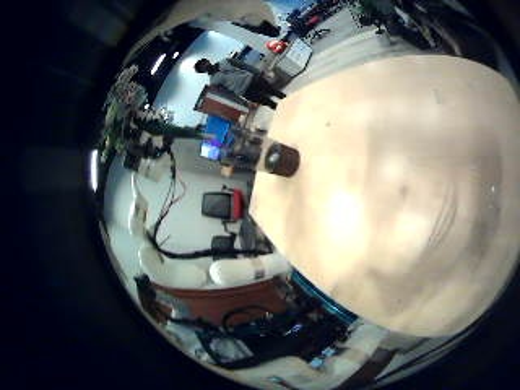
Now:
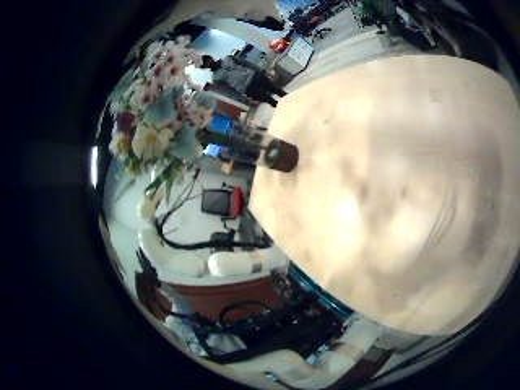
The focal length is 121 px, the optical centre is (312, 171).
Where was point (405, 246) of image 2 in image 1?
[409, 250]
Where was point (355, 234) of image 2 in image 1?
[358, 239]
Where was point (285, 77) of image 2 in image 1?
[284, 78]
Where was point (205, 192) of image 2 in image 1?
[205, 195]
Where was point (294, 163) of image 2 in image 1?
[296, 167]
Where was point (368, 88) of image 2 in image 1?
[368, 89]
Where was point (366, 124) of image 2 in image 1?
[368, 126]
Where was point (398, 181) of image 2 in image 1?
[402, 184]
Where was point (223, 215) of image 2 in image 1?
[224, 218]
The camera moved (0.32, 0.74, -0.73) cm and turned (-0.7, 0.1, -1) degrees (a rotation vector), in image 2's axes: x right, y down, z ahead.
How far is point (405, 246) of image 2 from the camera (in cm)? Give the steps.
Match in image 1: (409, 250)
Lens distortion: too large to triangulate
Depth ≈ 17.7 cm
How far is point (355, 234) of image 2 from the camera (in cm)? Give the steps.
Match in image 1: (358, 239)
Lens distortion: too large to triangulate
Depth ≈ 25.6 cm
